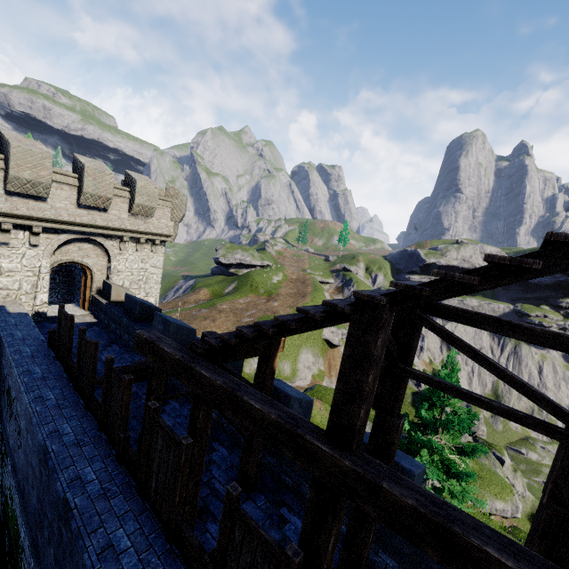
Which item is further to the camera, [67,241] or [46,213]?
[67,241]

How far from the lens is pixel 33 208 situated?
12195 mm

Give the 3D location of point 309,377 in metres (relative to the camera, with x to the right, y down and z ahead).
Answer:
(3.45, 12.64, 38.72)

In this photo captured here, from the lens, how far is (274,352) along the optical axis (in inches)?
228

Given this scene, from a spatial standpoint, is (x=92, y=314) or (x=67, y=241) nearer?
(x=67, y=241)

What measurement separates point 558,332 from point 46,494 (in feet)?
27.9

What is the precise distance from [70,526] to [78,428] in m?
2.22

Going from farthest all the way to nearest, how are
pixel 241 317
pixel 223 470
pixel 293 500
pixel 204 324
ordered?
pixel 241 317 > pixel 204 324 > pixel 223 470 > pixel 293 500

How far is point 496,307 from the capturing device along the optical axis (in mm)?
65375

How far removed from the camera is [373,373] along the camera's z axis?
115 inches

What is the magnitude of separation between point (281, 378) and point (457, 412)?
2388 centimetres

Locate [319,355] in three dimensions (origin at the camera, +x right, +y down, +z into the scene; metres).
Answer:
(5.08, 10.22, 41.16)

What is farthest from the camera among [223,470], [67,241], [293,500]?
[67,241]

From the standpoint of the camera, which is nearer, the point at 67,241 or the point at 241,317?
the point at 67,241

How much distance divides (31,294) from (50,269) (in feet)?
4.61

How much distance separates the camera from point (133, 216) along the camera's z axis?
15984 mm

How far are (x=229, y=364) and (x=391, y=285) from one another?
25.6ft

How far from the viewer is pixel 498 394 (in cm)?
6125

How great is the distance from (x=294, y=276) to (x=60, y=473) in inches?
2298

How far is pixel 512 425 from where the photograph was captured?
189ft

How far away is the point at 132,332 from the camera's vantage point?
12328 millimetres

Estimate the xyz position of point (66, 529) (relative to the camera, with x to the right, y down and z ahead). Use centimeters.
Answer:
(-346, 389, 452)

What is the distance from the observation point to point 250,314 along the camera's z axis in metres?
43.9
